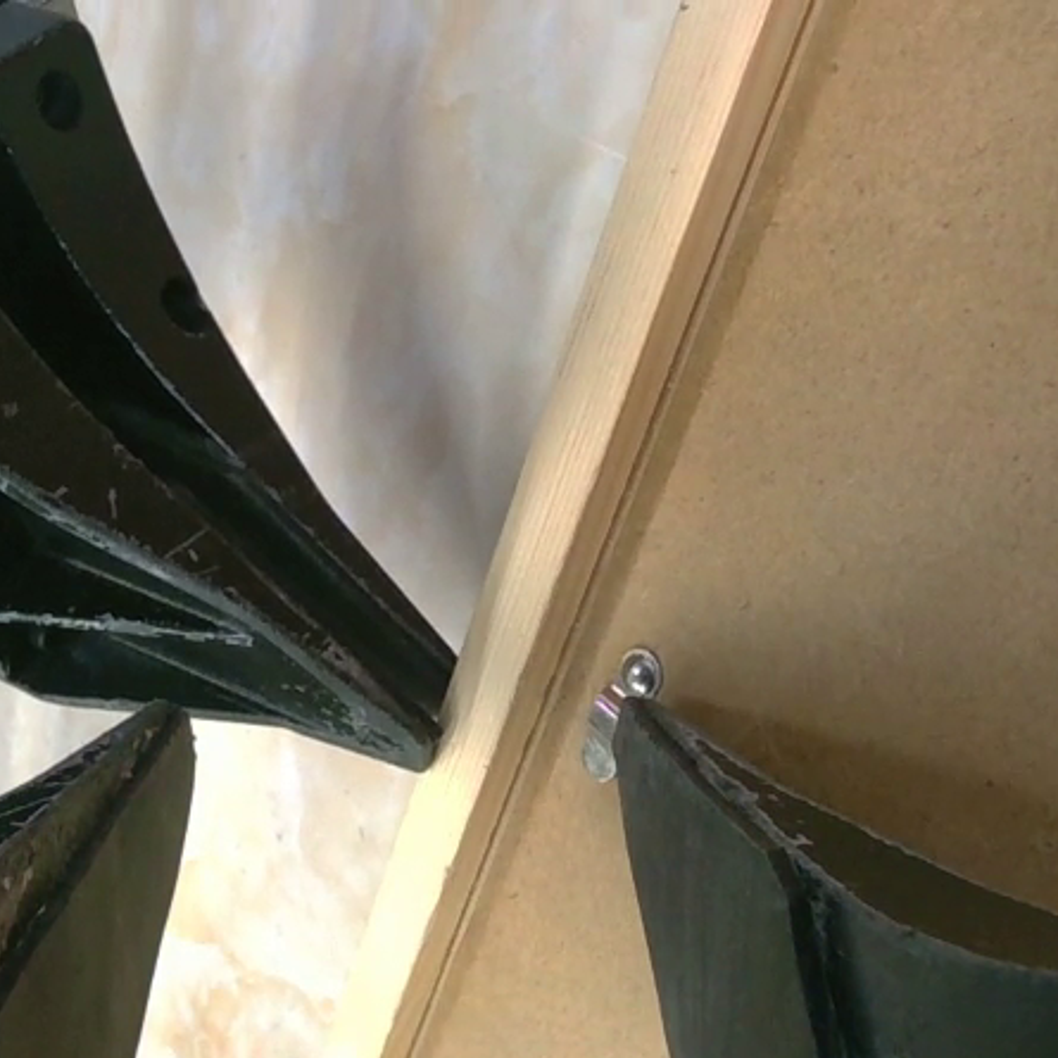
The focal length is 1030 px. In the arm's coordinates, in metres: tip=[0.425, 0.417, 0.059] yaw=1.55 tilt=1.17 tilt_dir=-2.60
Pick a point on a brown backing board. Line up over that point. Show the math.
Brown backing board: pixel (1023, 548)
Going straight down, the gripper lands at: (536, 708)
Offset right in the picture ≈ 0.073 m
Offset up in the picture ≈ 0.024 m
Picture right, in the arm's axes = (cos(yaw), sin(yaw)) = (cos(1.55), sin(1.55)) = (0.021, 1.000)
Picture up, in the arm's axes = (-sin(yaw), cos(yaw)) = (-1.000, 0.021)
Move = offset right · picture right + offset up · picture up = 0.073 · (0.021, 1.000) + 0.024 · (-1.000, 0.021) = (-0.022, 0.074) m
Goal = tip + move = (0.425, 0.417) + (-0.022, 0.074) = (0.403, 0.491) m
Length of the move = √((-0.022)² + 0.074²) = 0.077 m
Already lined up (within 0.02 m)? 0.077 ≥ 0.02, so no
